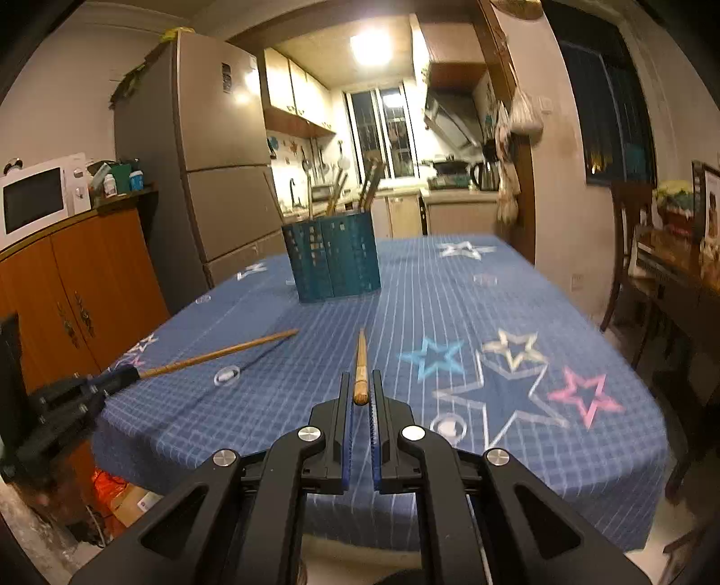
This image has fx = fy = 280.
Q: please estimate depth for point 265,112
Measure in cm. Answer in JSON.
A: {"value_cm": 165.9}
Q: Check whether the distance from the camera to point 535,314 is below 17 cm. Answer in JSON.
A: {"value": false}
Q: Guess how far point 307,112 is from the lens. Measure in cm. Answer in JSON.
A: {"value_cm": 215.1}
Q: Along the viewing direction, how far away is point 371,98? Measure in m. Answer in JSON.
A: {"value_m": 2.846}
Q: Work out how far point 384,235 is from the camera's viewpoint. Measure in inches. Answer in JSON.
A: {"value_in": 122.2}
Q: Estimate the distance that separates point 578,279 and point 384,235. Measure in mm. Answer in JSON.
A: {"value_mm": 2211}
